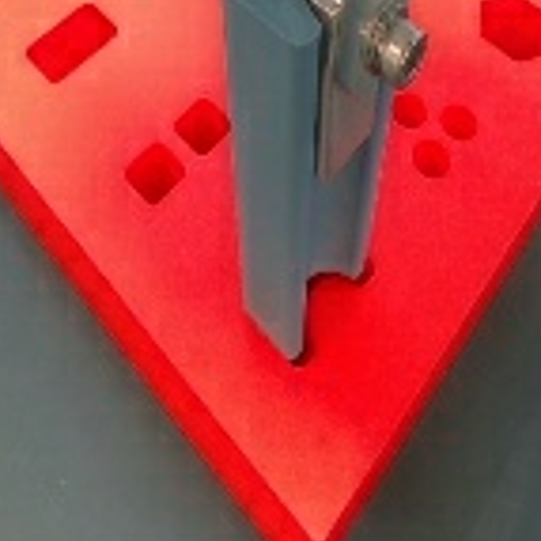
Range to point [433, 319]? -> Roughly 19.7 cm.
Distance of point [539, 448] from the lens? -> About 23.0 cm.
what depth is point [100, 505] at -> 21.9 cm.
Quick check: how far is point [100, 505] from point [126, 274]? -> Roughly 6.7 cm in a straight line.
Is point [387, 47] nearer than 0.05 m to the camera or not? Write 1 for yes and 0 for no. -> 0
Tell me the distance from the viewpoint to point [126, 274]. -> 20.2 cm from the camera.
